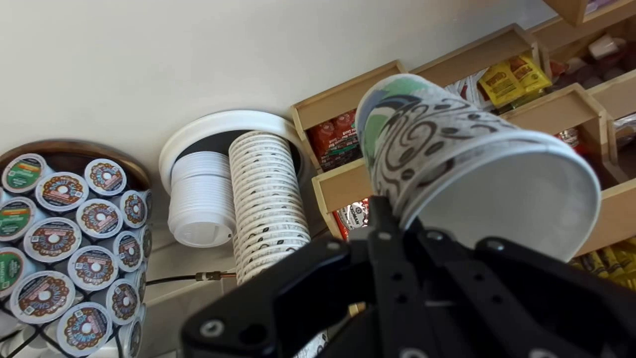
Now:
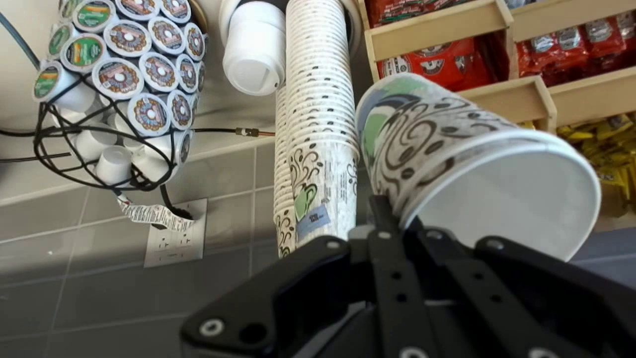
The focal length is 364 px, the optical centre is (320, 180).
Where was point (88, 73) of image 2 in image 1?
[6, 298]
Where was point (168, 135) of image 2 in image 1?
[111, 339]
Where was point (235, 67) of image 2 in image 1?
[181, 229]
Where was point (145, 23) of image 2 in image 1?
[73, 212]
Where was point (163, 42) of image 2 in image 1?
[95, 229]
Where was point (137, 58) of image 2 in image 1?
[65, 261]
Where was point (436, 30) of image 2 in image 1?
hidden
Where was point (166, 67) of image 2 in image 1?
[102, 258]
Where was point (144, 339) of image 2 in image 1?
out of view
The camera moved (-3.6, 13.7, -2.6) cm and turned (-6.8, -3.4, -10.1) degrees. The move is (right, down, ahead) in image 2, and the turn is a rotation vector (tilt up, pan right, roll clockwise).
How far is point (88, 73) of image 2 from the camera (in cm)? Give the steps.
Same point in image 1: (6, 298)
Lens distortion: small
Corrected for the turn = (6, 298) rotated by (6.8, 3.4, 10.1) degrees = (37, 197)
Parallax in y = 197 - 73 = 124 px
Pixels from centre = 197 - 180 = 17 px
Depth = (focal length · move down - pixels from centre · move ahead) / parallax = (364 · 13.7 - 17 · (-2.6)) / 124 = (4986.8 - (-44.2)) / 124 = 5031 / 124 = 40.6 cm
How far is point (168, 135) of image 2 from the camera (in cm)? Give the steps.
Same point in image 1: (111, 339)
Lens distortion: small
Corrected for the turn = (111, 339) rotated by (6.8, 3.4, 10.1) degrees = (127, 252)
Parallax in y = 252 - 135 = 117 px
Pixels from centre = 252 - 180 = 72 px
Depth = (focal length · move down - pixels from centre · move ahead) / parallax = (364 · 13.7 - 72 · (-2.6)) / 117 = (4986.8 - (-187.2)) / 117 = 5174 / 117 = 44.2 cm
